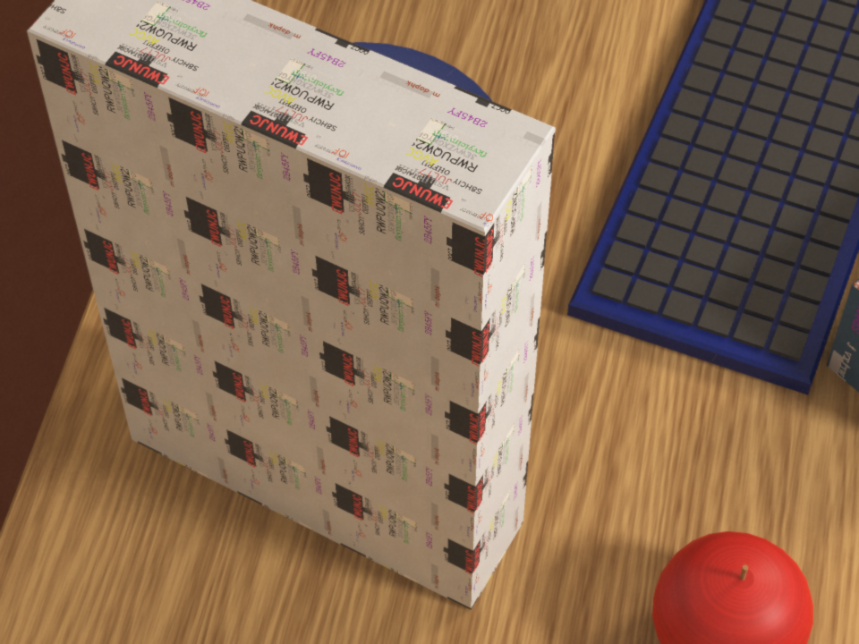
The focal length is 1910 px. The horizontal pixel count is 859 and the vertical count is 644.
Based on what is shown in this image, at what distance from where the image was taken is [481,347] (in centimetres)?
72.0

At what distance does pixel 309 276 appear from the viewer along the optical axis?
0.744m

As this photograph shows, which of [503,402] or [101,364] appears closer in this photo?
[503,402]

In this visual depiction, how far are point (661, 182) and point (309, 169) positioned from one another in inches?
15.10

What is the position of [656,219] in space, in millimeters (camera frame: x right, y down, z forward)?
(121, -54, 1016)

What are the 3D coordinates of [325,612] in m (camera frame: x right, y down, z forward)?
(-0.049, 0.138, 0.906)

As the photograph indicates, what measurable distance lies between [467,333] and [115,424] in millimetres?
307

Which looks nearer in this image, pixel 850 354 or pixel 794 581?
pixel 794 581

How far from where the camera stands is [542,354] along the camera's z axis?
0.988 metres

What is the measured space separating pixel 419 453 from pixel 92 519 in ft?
0.678

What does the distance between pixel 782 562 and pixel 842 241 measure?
22.6 centimetres

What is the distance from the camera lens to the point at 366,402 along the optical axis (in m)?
0.799

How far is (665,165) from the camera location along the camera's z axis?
40.92 inches

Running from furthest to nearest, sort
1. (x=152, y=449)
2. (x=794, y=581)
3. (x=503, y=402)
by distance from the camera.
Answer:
(x=152, y=449), (x=794, y=581), (x=503, y=402)

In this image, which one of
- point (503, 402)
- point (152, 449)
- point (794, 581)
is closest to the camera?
point (503, 402)

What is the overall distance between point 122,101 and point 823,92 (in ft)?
1.605

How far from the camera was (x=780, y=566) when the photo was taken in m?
0.851

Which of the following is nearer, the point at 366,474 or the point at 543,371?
the point at 366,474

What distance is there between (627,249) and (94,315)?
0.282m

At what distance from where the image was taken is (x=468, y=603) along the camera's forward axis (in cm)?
90.2

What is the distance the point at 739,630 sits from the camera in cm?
83.5

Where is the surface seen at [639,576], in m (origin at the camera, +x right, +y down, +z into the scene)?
(0.101, 0.122, 0.917)

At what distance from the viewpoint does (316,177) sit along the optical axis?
2.254 ft
